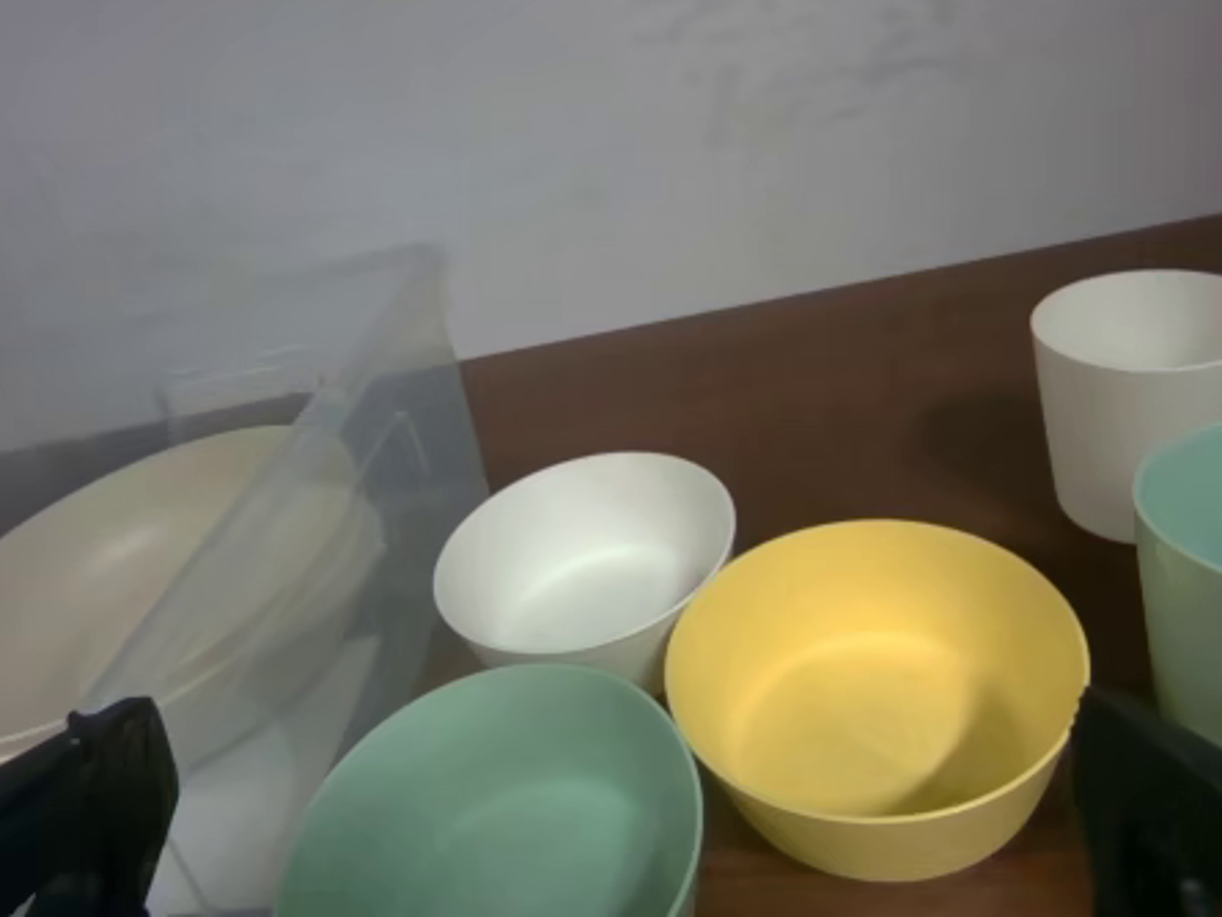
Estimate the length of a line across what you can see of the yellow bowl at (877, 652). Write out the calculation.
True span ≈ 11.7 cm
Edges: (689, 607), (1050, 774)
Apparent span = √((1050 − 689)² + (774 − 607)²) = 398 px
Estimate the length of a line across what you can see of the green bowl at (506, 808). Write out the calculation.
True span ≈ 11.4 cm
Edges: (319, 790), (698, 790)
Apparent span = 698 − 319 = 379 px
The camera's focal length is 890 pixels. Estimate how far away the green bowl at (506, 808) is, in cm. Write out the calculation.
Distance = focal length × true span ÷ apparent span = 890 × 11.4 ÷ 379 = 26.8 cm
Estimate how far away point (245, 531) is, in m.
0.26
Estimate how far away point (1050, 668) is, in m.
0.26
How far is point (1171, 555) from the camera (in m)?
0.22
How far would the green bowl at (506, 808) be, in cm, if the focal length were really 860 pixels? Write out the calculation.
Distance = focal length × true span ÷ apparent span = 860 × 11.4 ÷ 379 = 25.9 cm
